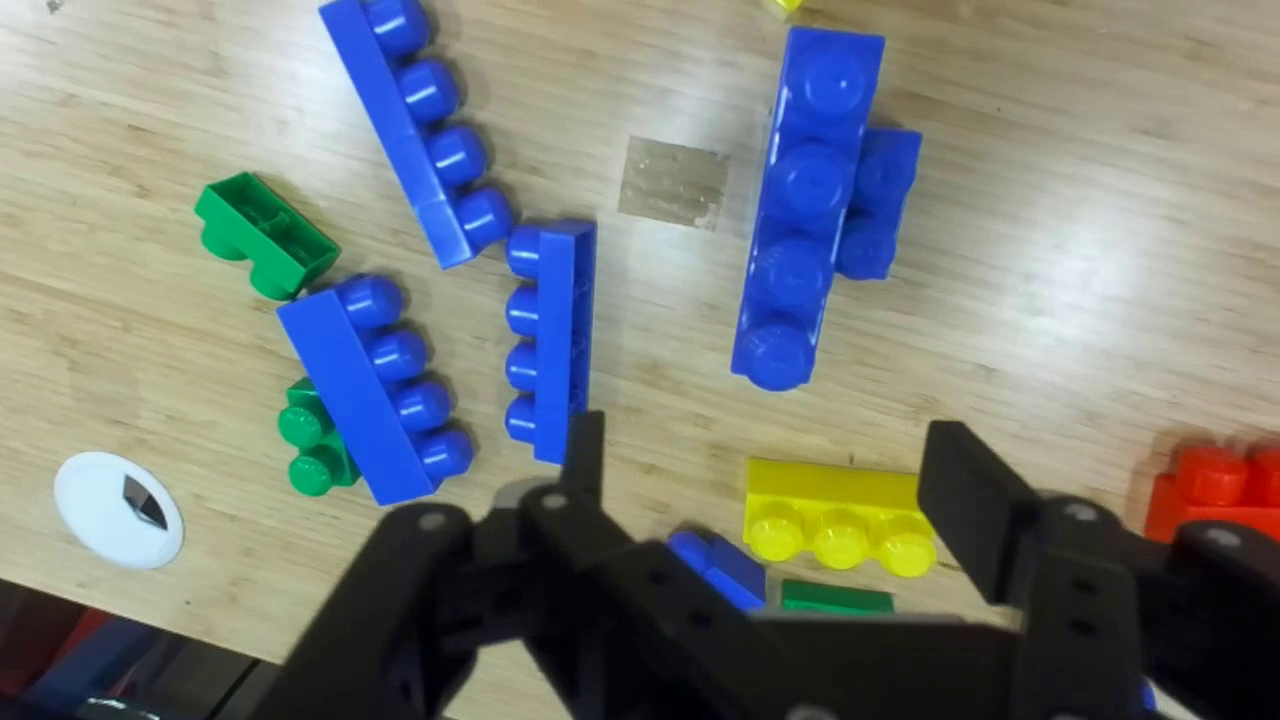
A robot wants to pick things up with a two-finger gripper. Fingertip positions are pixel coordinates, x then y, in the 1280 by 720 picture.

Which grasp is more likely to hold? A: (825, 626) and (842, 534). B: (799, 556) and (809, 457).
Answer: B

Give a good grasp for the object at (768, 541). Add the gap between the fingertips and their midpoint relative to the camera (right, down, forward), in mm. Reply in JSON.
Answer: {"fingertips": [[813, 565], [854, 451]], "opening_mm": 73, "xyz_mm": [101, 77, 386]}

